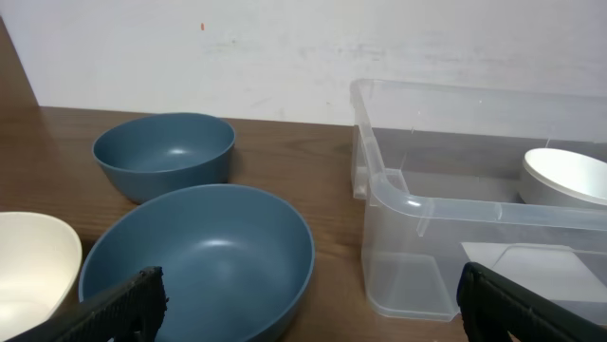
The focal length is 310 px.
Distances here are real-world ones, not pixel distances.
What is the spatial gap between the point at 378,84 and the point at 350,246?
20.9 cm

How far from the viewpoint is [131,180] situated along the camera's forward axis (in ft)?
1.073

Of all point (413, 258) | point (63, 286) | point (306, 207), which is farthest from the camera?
point (306, 207)

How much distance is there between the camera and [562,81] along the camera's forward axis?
1.808 ft

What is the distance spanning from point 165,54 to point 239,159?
25.1cm

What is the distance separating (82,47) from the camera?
21.71 inches

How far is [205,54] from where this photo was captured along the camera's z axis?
550 mm

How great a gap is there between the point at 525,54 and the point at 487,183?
0.262m

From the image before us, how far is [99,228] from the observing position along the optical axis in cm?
33.9

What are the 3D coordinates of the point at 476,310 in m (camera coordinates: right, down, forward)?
(0.050, 0.041, 0.089)

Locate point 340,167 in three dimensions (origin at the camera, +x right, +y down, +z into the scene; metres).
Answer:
(0.053, -0.006, 0.480)

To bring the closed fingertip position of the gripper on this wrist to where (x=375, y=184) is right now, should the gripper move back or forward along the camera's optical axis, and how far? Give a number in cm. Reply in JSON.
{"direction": "forward", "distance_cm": 10.9}

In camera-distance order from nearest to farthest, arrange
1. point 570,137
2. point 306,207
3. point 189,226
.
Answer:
point 189,226 → point 306,207 → point 570,137

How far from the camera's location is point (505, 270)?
22.0 cm

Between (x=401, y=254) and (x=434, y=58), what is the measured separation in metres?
0.440

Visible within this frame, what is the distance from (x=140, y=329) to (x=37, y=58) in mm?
705

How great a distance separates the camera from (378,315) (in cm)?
27.0

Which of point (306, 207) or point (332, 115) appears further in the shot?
point (332, 115)

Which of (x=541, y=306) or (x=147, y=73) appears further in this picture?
(x=147, y=73)

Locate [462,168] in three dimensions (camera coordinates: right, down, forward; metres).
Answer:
(0.234, -0.005, 0.459)

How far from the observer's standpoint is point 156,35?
0.535 metres

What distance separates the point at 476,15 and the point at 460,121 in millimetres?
215

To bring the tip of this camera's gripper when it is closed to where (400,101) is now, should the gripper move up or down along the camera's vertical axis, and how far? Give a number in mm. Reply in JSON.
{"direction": "up", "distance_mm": 127}

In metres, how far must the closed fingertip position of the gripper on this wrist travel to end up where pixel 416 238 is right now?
0.136

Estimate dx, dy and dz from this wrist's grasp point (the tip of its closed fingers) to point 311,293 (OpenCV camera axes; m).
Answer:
(0.006, 0.079, 0.191)

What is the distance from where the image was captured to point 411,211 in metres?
0.187

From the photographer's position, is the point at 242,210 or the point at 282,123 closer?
the point at 242,210
